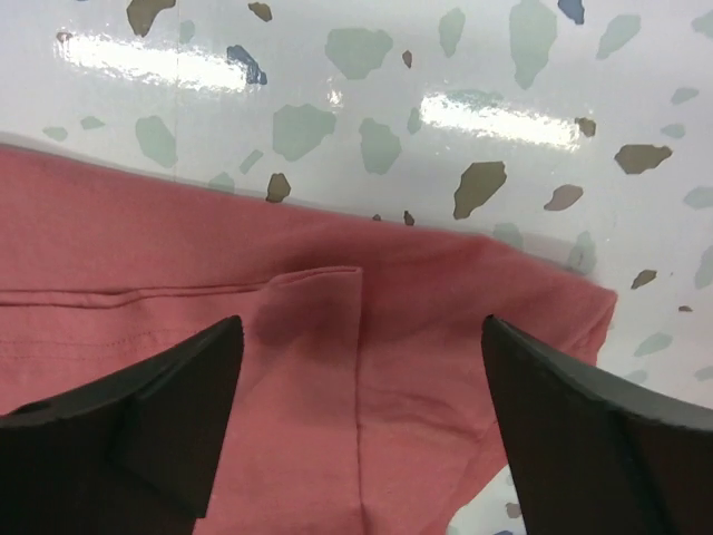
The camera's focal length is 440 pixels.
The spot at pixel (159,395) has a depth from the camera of 89 mm.
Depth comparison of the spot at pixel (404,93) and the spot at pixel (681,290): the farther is the spot at pixel (681,290).
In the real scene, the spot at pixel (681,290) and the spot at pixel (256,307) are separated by 167 mm, point to point.
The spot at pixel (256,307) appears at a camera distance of 167 mm.
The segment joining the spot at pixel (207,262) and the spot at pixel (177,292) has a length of 18 mm.
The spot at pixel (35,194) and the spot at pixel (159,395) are 123 mm apart.
